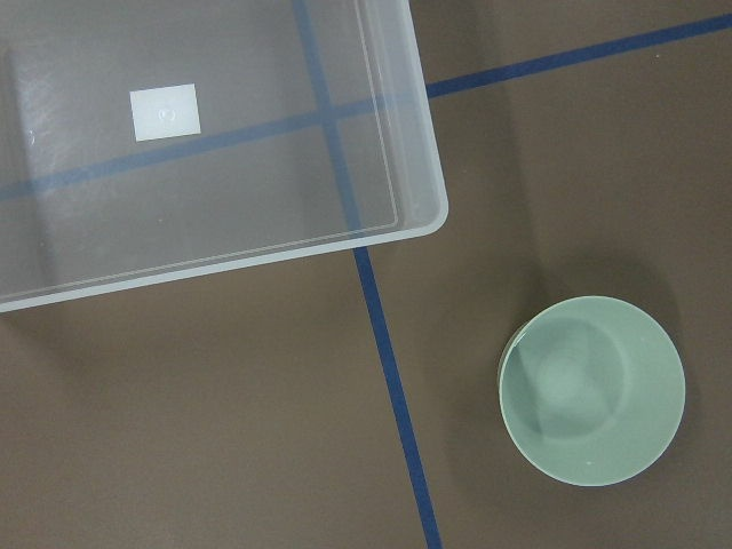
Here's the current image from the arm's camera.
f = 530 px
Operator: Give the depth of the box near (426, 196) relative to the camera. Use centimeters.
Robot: It's 30.1 centimeters away.
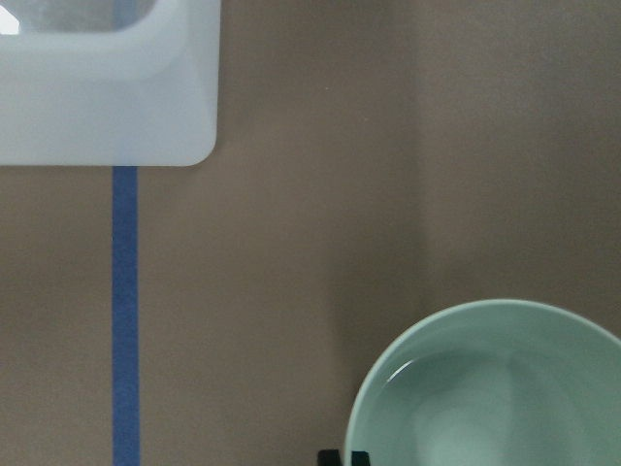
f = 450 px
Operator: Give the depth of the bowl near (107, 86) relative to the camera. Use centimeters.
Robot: It's 11.6 centimeters away.
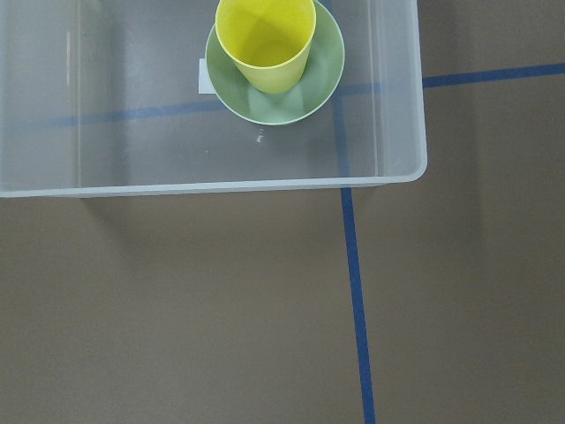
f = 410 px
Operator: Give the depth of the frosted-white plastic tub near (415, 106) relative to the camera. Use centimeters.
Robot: It's 29.8 centimeters away.
